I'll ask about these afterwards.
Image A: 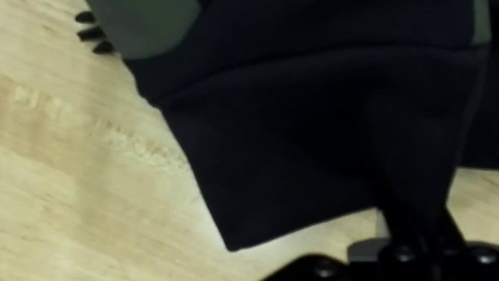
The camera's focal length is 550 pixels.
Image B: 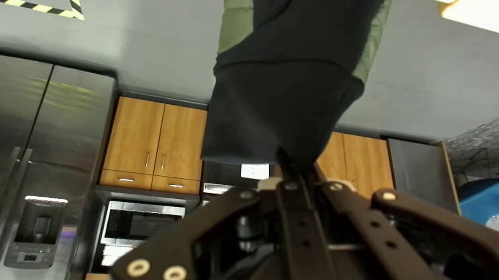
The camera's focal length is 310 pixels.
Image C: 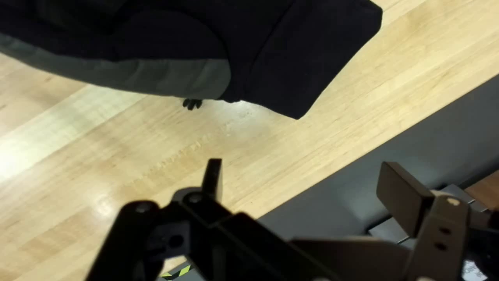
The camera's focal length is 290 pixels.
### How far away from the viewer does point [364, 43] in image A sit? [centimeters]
14

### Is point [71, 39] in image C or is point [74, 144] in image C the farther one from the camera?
point [74, 144] in image C

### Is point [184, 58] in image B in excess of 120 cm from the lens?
yes

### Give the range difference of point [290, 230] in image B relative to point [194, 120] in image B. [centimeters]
-249

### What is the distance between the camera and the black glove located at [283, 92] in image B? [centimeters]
16

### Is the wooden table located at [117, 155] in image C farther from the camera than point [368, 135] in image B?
no

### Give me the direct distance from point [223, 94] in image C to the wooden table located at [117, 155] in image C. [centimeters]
10

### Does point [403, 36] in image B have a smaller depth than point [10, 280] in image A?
no

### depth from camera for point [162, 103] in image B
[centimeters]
255

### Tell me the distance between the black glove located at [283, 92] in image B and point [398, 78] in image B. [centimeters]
246

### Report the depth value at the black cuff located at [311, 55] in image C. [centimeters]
19

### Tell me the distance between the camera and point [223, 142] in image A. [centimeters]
16

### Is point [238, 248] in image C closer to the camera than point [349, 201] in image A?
yes

